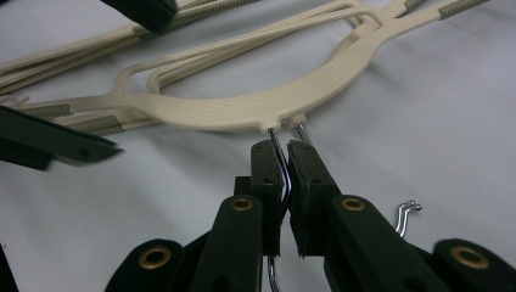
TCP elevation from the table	3 cm
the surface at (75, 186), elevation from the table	0 cm
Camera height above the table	14 cm
